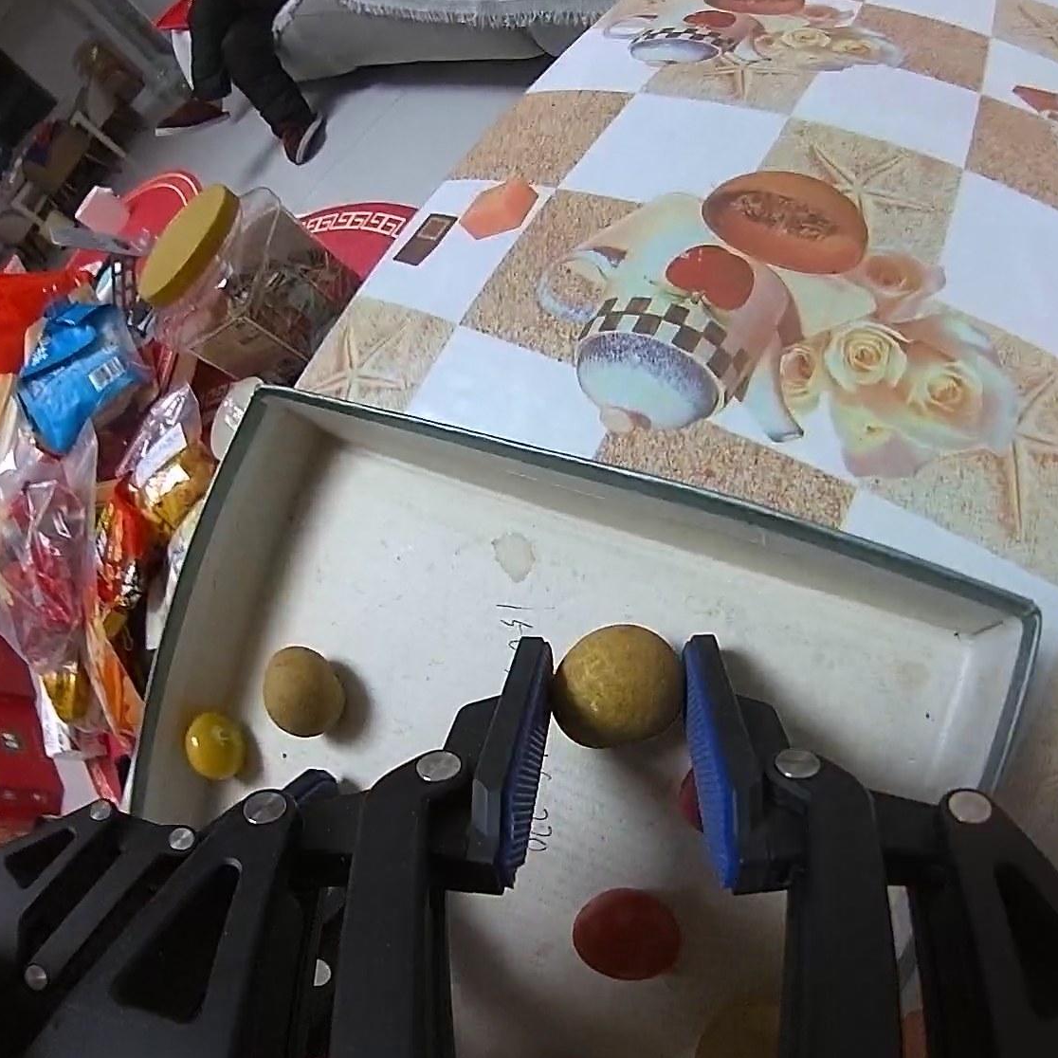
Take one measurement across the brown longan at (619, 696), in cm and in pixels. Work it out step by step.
Physical size ≈ 2.4 cm
Endpoints: (605, 626), (629, 743)
Size in pixels = √((629 - 605)² + (743 - 626)²) = 119 px
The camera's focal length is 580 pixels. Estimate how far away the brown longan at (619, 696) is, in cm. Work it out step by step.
Distance from the camera = focal length · physical size / size in pixels = 580 · 2.4 / 119 = 11.7 cm
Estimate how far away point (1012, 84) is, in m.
0.153
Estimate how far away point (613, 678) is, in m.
0.109
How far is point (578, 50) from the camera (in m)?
0.222
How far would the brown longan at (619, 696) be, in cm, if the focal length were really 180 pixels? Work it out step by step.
Distance from the camera = focal length · physical size / size in pixels = 180 · 2.4 / 119 = 3.6 cm
